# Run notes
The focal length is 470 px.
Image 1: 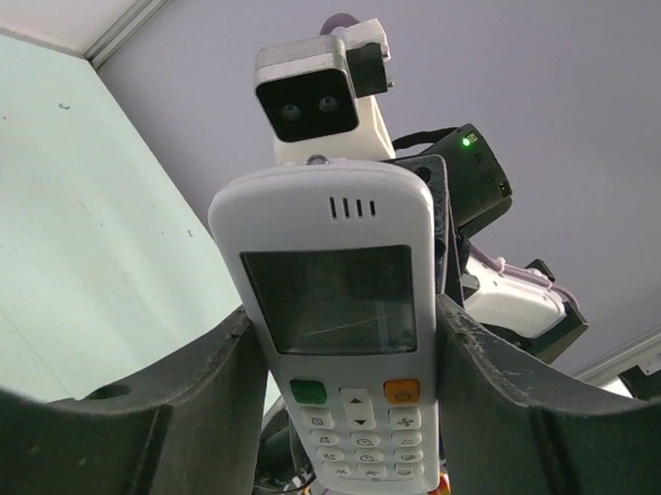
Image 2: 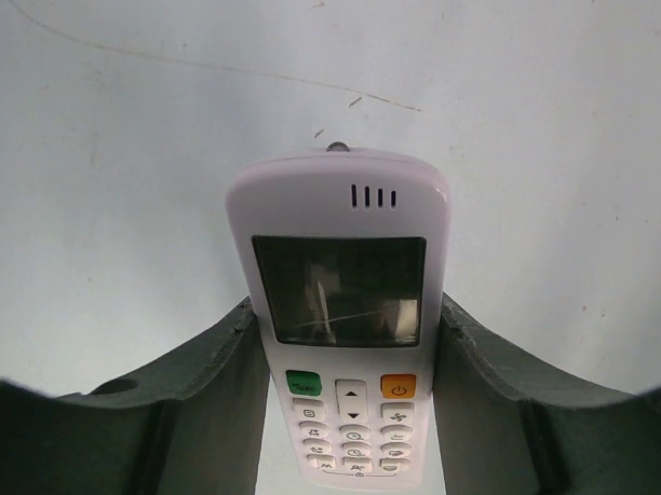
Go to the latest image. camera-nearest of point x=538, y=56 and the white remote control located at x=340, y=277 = The white remote control located at x=340, y=277.
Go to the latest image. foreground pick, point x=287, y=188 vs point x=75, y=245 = Point x=287, y=188.
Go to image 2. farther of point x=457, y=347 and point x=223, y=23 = Point x=223, y=23.
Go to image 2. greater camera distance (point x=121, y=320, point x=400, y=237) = Point x=121, y=320.
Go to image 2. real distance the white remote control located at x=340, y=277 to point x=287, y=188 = 2.4cm.
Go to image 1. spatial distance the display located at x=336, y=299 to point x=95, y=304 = 54.4cm.
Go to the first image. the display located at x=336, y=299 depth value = 10.9cm.
